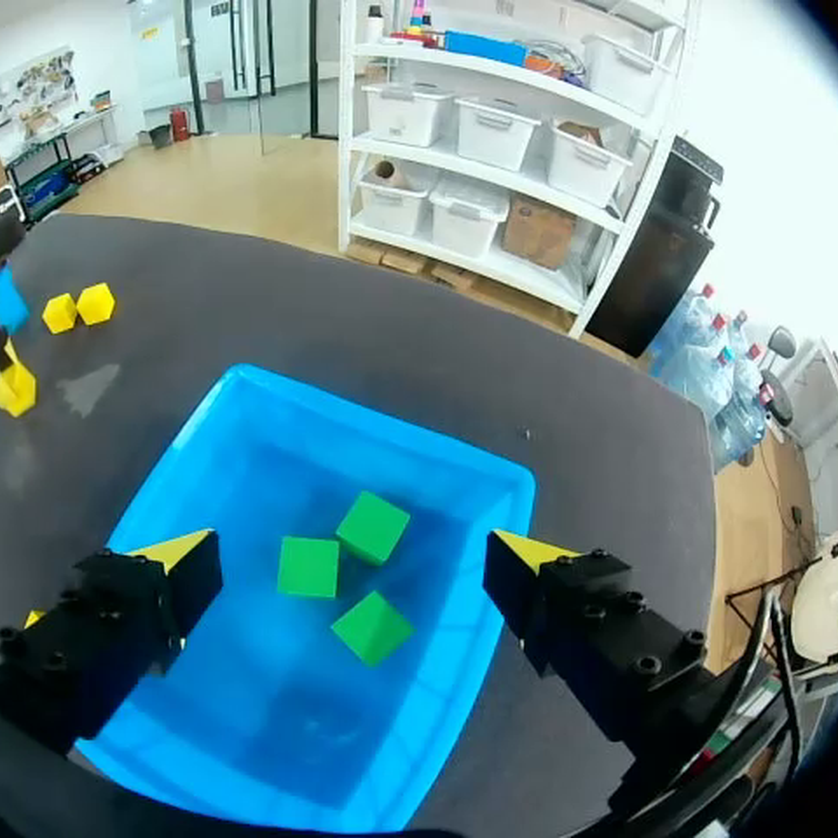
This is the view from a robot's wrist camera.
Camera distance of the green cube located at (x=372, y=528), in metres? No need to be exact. 0.18
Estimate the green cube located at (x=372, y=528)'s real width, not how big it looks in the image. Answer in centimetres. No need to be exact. 3
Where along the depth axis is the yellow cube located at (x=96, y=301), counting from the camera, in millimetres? 297
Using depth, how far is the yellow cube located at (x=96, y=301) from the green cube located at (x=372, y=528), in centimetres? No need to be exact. 35
